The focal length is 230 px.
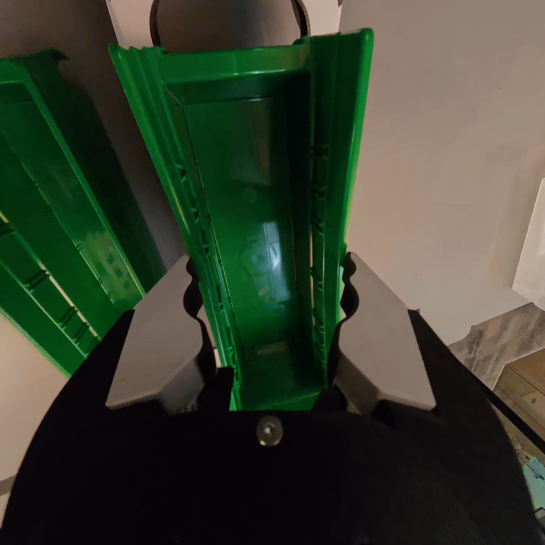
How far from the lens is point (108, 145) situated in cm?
21.0

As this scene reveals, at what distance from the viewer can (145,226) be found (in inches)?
10.28

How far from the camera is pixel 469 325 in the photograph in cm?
54.7

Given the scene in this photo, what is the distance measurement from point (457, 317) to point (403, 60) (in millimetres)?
511

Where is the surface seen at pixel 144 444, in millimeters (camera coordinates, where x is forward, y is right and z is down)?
(47, -26, 35)

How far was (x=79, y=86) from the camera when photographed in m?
0.193

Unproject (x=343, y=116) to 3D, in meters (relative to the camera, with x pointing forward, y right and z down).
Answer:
(0.117, 0.036, -0.080)

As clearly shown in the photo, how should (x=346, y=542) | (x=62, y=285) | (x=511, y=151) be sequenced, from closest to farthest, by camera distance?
(x=346, y=542), (x=62, y=285), (x=511, y=151)

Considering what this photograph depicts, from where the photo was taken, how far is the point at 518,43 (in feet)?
0.833

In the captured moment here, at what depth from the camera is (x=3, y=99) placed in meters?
0.181

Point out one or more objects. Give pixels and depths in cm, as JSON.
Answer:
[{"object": "cream tabletop", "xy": [442, 147], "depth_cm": 29.6}, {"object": "single narrow green bin", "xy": [256, 191], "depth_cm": 20.4}]

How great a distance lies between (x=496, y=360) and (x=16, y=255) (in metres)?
3.400

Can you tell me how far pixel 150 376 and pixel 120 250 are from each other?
0.143 meters

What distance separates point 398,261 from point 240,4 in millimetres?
368

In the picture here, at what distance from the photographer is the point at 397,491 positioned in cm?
4.1

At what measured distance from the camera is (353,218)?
322 mm

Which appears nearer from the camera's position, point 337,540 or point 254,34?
point 337,540

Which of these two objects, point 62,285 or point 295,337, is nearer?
point 62,285
